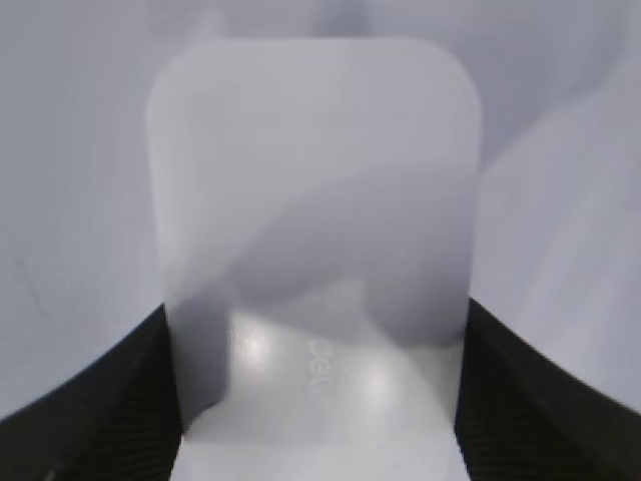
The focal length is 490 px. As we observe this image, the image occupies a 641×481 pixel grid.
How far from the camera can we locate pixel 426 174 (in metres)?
0.09

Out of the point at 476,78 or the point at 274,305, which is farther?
the point at 476,78

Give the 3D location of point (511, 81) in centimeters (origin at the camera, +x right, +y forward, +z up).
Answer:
(6.4, 16.9, 4.8)

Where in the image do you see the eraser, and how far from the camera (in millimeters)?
[315, 189], 91 millimeters

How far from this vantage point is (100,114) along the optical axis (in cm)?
16.1

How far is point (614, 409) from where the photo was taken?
0.238ft

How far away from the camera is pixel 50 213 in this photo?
170mm

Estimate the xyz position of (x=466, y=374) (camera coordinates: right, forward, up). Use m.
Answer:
(0.030, 0.102, -0.032)

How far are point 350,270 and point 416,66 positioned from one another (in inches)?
1.55

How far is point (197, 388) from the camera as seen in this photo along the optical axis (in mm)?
104

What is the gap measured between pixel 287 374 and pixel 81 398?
4.0 cm

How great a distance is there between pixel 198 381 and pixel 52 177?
10.2 centimetres

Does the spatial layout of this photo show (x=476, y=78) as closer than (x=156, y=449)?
No

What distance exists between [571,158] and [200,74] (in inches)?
5.72

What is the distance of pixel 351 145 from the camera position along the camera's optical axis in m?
0.09

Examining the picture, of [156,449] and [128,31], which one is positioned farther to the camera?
[128,31]

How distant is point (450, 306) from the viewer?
105 millimetres

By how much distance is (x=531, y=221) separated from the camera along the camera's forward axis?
18.6cm
